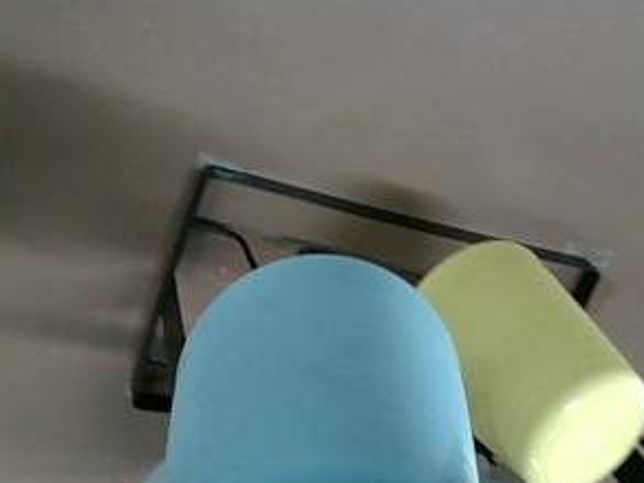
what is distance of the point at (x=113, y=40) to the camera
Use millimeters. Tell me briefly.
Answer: Approximately 366 millimetres.
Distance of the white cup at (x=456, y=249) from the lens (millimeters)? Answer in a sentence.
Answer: I'd need a view that shows the white cup, and this one doesn't.
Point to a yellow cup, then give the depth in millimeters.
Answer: (x=539, y=365), 322 millimetres
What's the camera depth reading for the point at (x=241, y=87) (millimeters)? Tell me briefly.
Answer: 388 millimetres.
